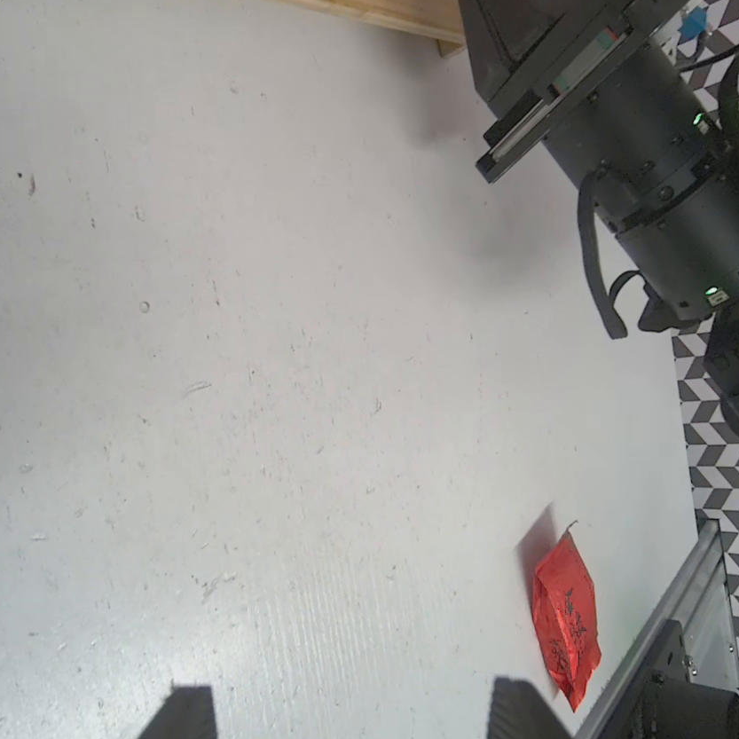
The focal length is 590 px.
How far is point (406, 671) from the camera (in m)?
0.285
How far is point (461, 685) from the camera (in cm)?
31.6
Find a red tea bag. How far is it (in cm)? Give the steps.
Position in the image: (567, 626)
Opposite edges: (558, 543), (572, 709)
Apparent size = √((572 − 558)² + (709 − 543)²) = 167 px
True size ≈ 10.2 cm
Distance = focal length × true size / apparent size = 590 × 10.2 / 167 = 36.0 cm
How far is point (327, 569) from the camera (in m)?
0.256
